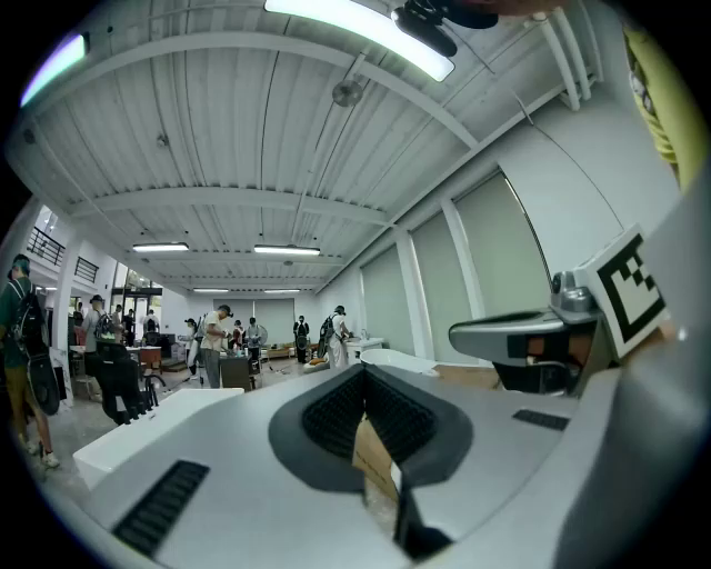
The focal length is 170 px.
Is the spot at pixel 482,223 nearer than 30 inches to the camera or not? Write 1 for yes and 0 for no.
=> 0
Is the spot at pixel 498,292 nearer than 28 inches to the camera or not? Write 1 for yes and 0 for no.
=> 0
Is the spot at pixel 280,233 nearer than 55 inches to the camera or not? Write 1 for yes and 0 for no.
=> 0
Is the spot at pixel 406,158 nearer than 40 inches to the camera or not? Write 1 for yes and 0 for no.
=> 0
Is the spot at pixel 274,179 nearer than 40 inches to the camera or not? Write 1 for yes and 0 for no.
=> 0
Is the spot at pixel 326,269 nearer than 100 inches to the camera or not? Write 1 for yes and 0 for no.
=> 0
